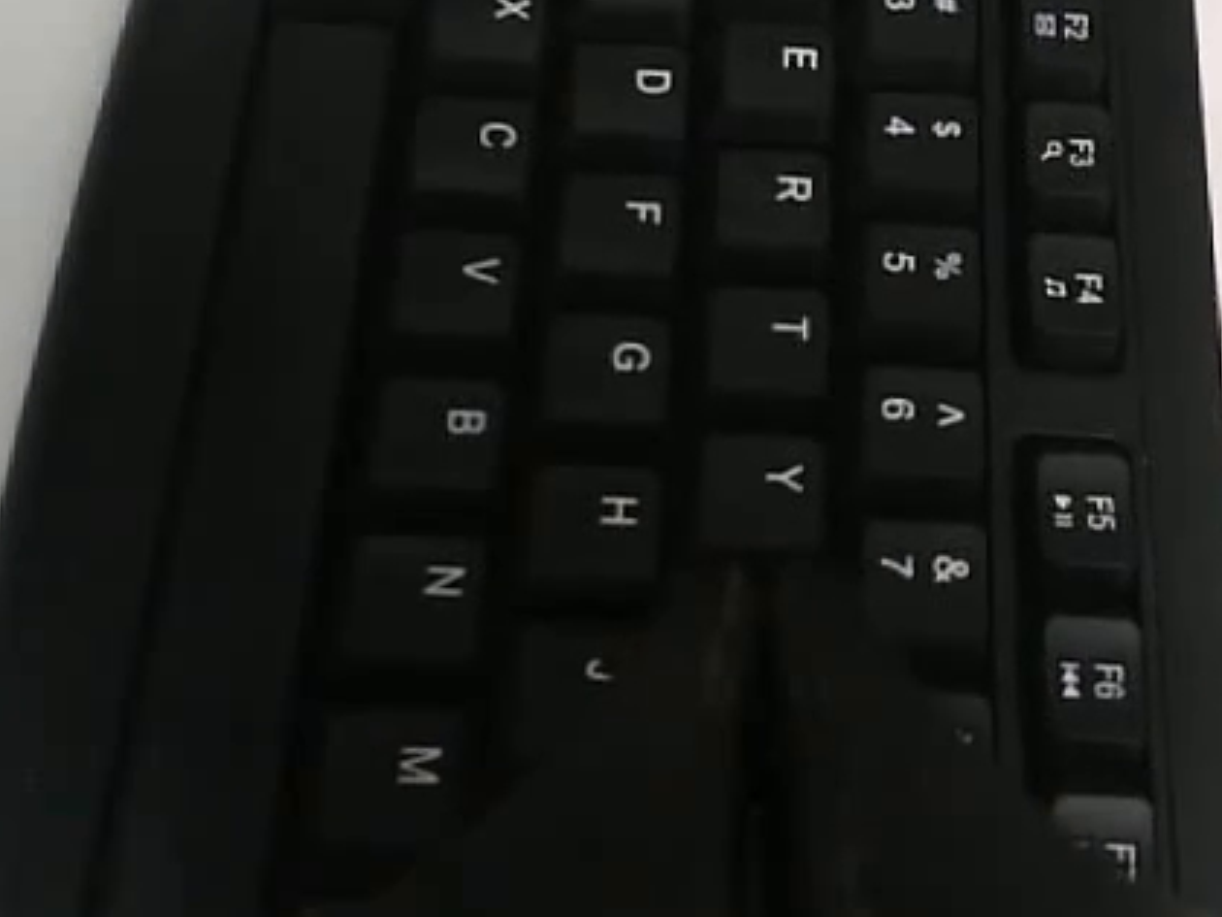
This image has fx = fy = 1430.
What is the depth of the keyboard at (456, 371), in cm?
17.3
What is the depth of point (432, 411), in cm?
16.7
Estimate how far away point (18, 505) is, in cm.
16.6
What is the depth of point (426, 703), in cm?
15.6
